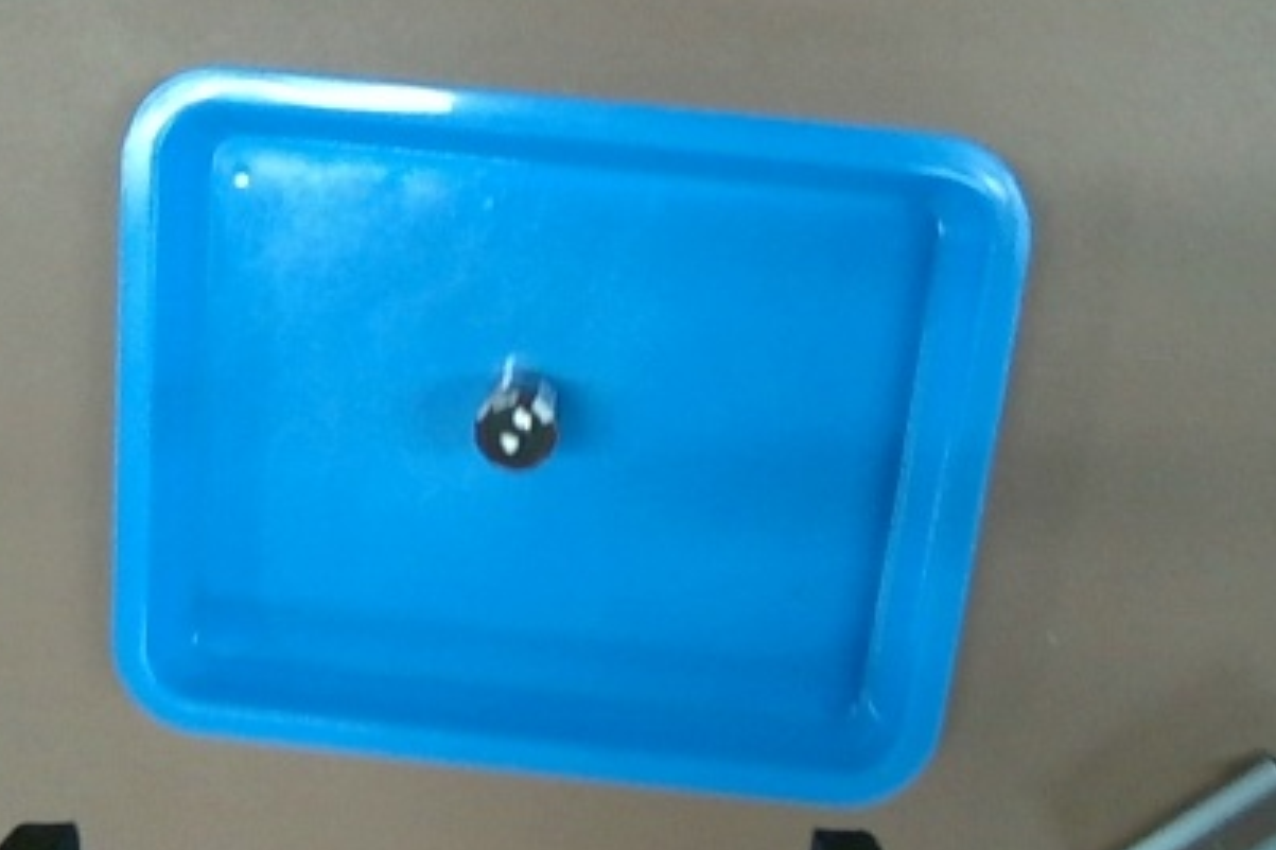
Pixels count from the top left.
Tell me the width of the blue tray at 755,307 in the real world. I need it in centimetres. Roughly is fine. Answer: 33cm
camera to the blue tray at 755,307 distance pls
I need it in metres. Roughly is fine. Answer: 0.48m
